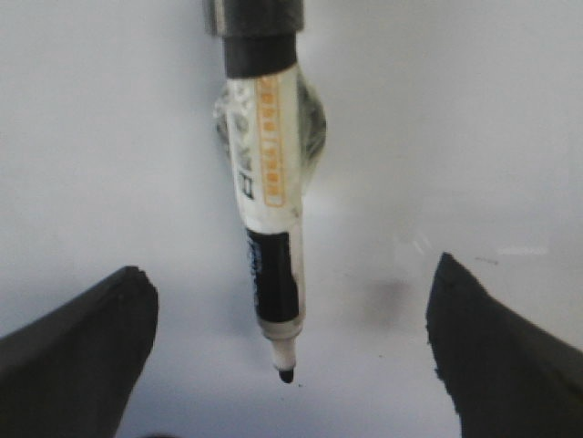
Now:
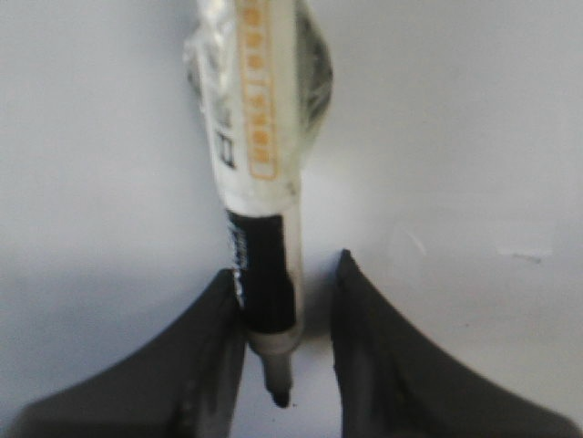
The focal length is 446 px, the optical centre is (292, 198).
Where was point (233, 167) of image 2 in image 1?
[252, 198]
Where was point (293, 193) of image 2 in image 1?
[297, 216]
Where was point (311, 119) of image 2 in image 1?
[310, 158]
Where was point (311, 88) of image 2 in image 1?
[310, 137]
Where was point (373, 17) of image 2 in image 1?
[355, 80]
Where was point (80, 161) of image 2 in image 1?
[131, 190]
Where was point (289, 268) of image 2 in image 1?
[293, 272]
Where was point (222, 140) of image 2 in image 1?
[244, 179]
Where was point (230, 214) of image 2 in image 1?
[249, 232]
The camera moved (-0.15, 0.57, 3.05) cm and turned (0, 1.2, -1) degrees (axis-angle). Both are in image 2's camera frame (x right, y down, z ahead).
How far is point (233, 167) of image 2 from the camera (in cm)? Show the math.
Same point in image 1: (252, 198)
Lens distortion: small
Without the rotation = (252, 198) rotated by (0, -1.2, 1) degrees = (243, 197)
Parallax in y = 197 − 167 = 30 px
Pixels from centre = 197 − 198 = -1 px
Depth = (focal length × move down − pixels from centre × move ahead) ÷ parallax = (446 × 0.57 − (-1) × 3.05) ÷ 30 = (254.22 − (-3.05)) ÷ 30 = 257.27 ÷ 30 = 8.6 cm
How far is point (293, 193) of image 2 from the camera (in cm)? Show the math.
Same point in image 1: (297, 216)
Lens distortion: small
Without the rotation = (297, 216) rotated by (0, -1.2, 1) degrees = (287, 216)
Parallax in y = 216 − 193 = 23 px
Pixels from centre = 216 − 198 = 18 px
Depth = (focal length × move down − pixels from centre × move ahead) ÷ parallax = (446 × 0.57 − 18 × 3.05) ÷ 23 = (254.22 − 54.9) ÷ 23 = 199.32 ÷ 23 = 8.7 cm
